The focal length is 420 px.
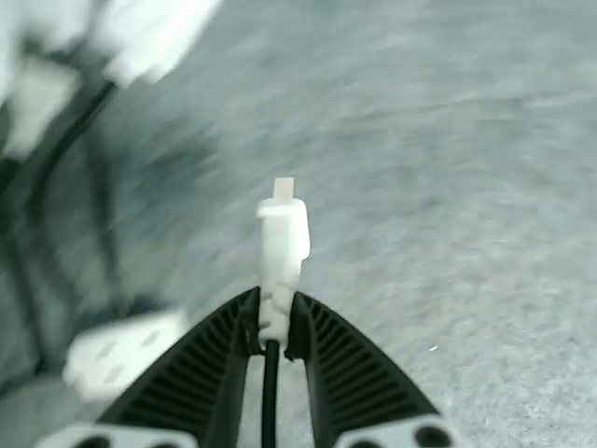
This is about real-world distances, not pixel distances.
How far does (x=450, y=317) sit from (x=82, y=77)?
0.666 feet

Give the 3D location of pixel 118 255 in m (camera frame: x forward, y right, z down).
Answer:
(0.199, -0.090, 0.014)

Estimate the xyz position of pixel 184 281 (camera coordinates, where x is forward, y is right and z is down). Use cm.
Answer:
(20.1, -6.0, 2.7)

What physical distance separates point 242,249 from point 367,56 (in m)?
0.105

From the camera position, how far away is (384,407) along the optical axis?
8.4 cm

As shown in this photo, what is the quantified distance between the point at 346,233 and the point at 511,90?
0.099 meters

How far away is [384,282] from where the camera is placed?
0.662ft

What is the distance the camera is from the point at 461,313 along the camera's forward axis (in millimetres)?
204

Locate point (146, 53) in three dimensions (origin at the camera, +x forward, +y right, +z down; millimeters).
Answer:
(170, -66, -69)

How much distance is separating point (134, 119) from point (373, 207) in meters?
0.116

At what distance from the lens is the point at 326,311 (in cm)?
11.6

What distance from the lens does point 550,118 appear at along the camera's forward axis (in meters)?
0.193

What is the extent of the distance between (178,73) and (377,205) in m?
0.108

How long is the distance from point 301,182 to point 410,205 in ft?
0.172

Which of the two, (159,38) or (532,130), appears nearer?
(159,38)

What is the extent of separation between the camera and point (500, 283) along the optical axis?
20.3 centimetres

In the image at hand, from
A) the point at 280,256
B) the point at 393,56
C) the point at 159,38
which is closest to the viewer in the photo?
the point at 280,256

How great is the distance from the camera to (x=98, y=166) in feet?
0.634

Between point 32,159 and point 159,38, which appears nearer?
point 159,38

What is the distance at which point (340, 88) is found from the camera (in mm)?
191

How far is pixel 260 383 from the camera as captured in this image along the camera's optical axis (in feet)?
0.690

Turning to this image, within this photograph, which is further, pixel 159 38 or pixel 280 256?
pixel 159 38

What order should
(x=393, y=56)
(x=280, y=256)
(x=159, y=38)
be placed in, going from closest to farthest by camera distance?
(x=280, y=256) < (x=159, y=38) < (x=393, y=56)
